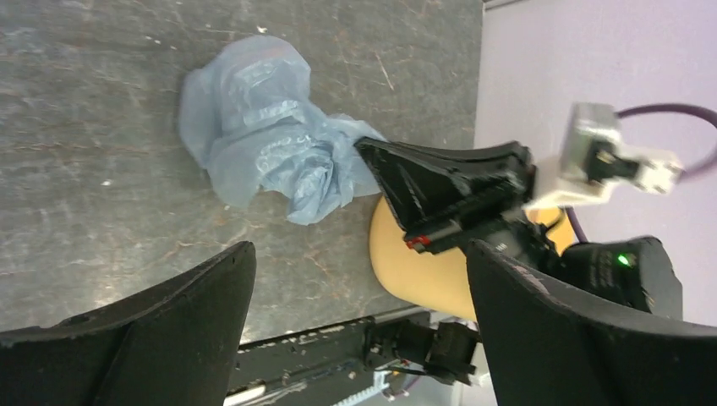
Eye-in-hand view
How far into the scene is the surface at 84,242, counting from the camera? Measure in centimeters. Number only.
29
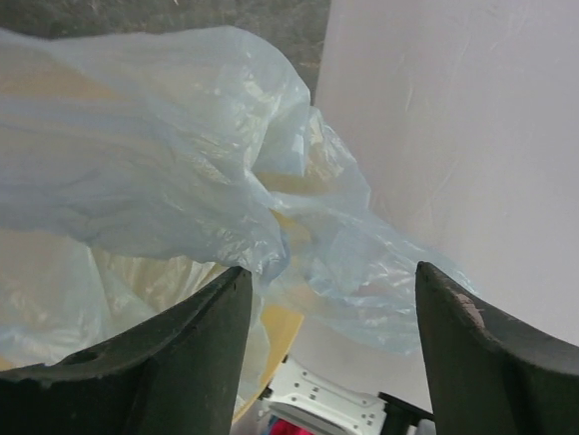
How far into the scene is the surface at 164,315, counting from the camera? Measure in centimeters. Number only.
10
